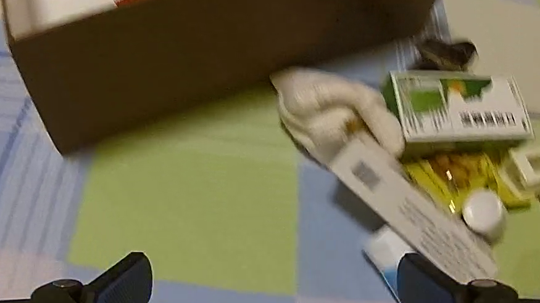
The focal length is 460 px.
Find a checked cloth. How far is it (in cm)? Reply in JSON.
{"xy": [187, 201], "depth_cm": 30.7}
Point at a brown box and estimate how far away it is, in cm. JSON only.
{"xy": [237, 64], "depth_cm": 33.1}
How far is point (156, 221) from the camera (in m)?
0.296
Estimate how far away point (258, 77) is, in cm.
35.6
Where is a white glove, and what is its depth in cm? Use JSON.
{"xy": [336, 114], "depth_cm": 30.5}
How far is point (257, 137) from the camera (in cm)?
34.2
